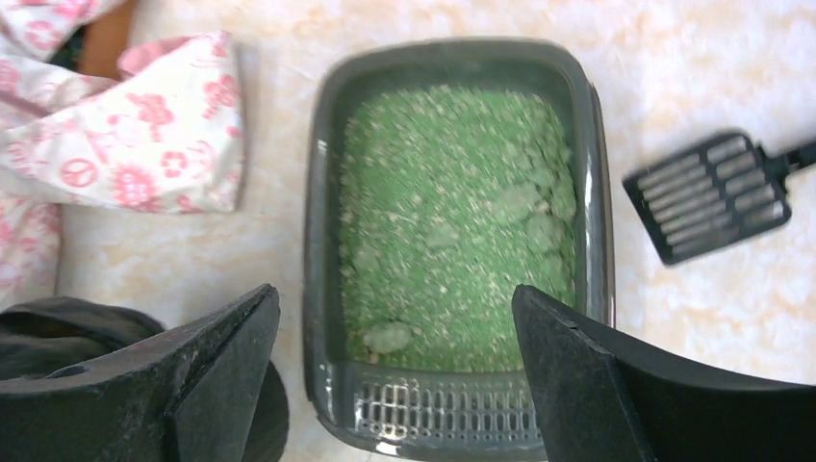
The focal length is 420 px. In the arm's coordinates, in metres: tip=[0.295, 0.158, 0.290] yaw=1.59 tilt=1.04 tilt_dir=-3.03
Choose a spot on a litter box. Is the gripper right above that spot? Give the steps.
Litter box: pixel (322, 241)
Spot straight below the gripper: (445, 298)
Gap right in the picture ≈ -0.098 m
Gap up in the picture ≈ 0.047 m
Picture right, in the arm's axes = (cos(yaw), sin(yaw)) = (cos(1.59), sin(1.59)) = (-0.019, 1.000)
Picture up, in the arm's axes = (-sin(yaw), cos(yaw)) = (-1.000, -0.019)
Move = gap right · picture right + gap up · picture up = -0.098 · (-0.019, 1.000) + 0.047 · (-1.000, -0.019) = (-0.045, -0.099) m
Goal = tip + move = (0.295, 0.158) + (-0.045, -0.099) = (0.250, 0.059) m
Distance to move = √((-0.045)² + (-0.099)²) = 0.109 m
Lined up (within 0.02 m)? 0.109 ≥ 0.02, so no
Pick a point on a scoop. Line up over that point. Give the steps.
Scoop: pixel (708, 197)
Spot straight below the gripper: (445, 298)
Gap right in the picture ≈ 0.234 m
Gap up in the picture ≈ 0.087 m
Picture right, in the arm's axes = (cos(yaw), sin(yaw)) = (cos(1.59), sin(1.59)) = (-0.019, 1.000)
Picture up, in the arm's axes = (-sin(yaw), cos(yaw)) = (-1.000, -0.019)
Move = gap right · picture right + gap up · picture up = 0.234 · (-0.019, 1.000) + 0.087 · (-1.000, -0.019) = (-0.091, 0.232) m
Goal = tip + move = (0.295, 0.158) + (-0.091, 0.232) = (0.204, 0.390) m
Distance to move = √((-0.091)² + 0.232²) = 0.249 m
Lined up before moving (within 0.02 m)? 0.249 ≥ 0.02, so no
